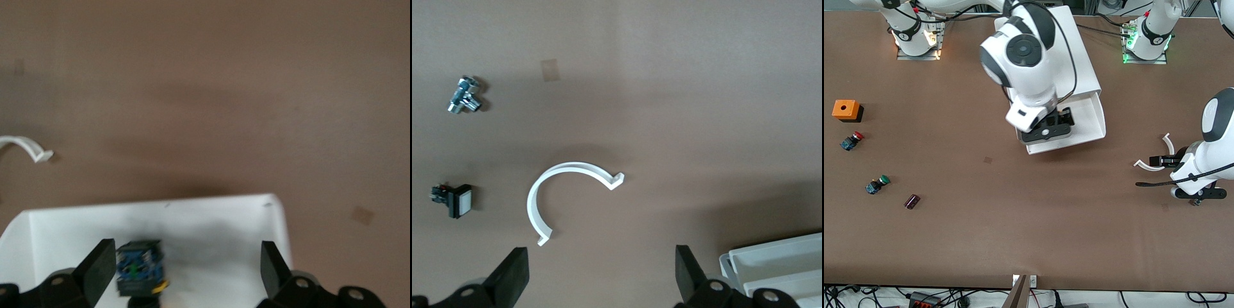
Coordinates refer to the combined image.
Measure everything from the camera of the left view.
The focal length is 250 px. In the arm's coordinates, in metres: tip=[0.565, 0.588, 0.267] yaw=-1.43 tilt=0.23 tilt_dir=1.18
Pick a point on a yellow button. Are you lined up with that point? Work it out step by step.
Yellow button: at (140, 265)
Spot straight below the gripper: (207, 220)
Error right in the image: about -0.059 m
Error up in the image: about -0.039 m
Image right, in the arm's axes = (cos(yaw), sin(yaw)) = (cos(-1.43), sin(-1.43)) = (0.140, -0.990)
Image up, in the arm's axes = (-sin(yaw), cos(yaw)) = (0.990, 0.140)
Move = error right * image right + error up * image up = -0.059 * (0.140, -0.990) + (-0.039) * (0.990, 0.140) = (-0.047, 0.053) m
Goal = tip + move = (0.565, 0.588) + (-0.047, 0.053) = (0.518, 0.641) m
Distance to move = sqrt((-0.047)^2 + 0.053^2) = 0.071 m
Lined up (within 0.02 m)? 0.071 >= 0.02, so no
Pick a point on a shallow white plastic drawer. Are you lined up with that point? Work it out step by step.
Shallow white plastic drawer: at (218, 236)
Spot straight below the gripper: (207, 220)
Error right in the image: about 0.009 m
Error up in the image: about -0.016 m
Image right, in the arm's axes = (cos(yaw), sin(yaw)) = (cos(-1.43), sin(-1.43)) = (0.140, -0.990)
Image up, in the arm's axes = (-sin(yaw), cos(yaw)) = (0.990, 0.140)
Move = error right * image right + error up * image up = 0.009 * (0.140, -0.990) + (-0.016) * (0.990, 0.140) = (-0.015, -0.011) m
Goal = tip + move = (0.565, 0.588) + (-0.015, -0.011) = (0.550, 0.577) m
Distance to move = sqrt((-0.015)^2 + (-0.011)^2) = 0.019 m
Lined up (within 0.02 m)? 0.019 < 0.02, so yes
